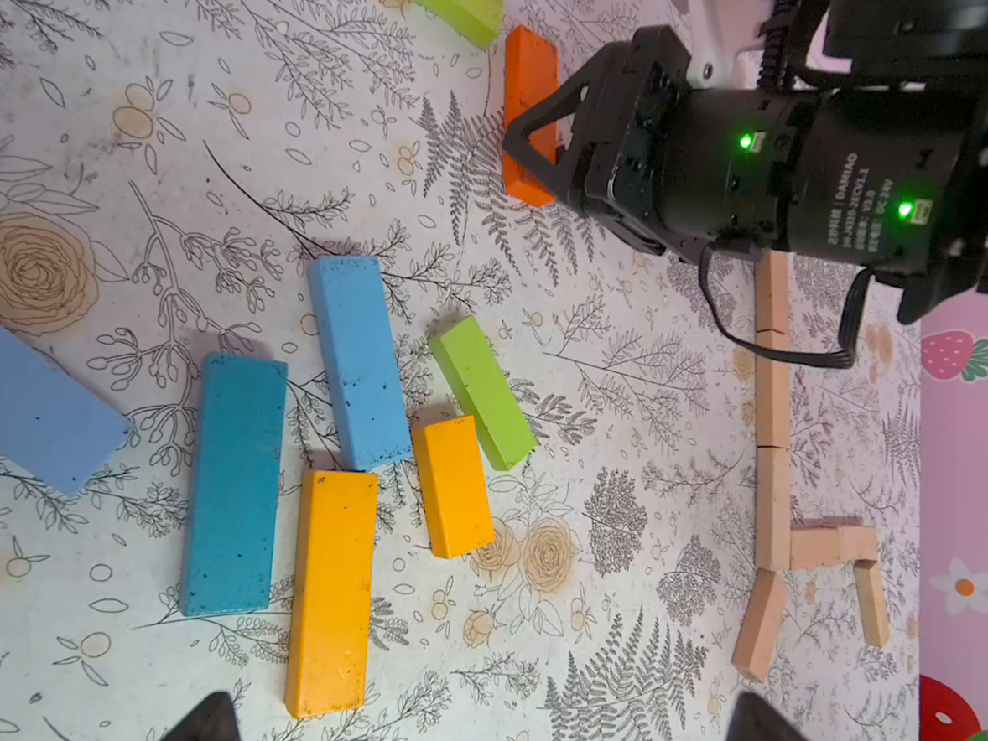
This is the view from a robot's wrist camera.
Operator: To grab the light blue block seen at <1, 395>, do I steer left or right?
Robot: left
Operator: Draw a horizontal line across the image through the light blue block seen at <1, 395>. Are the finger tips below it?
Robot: yes
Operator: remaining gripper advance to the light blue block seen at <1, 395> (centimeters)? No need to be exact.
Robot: 9 cm
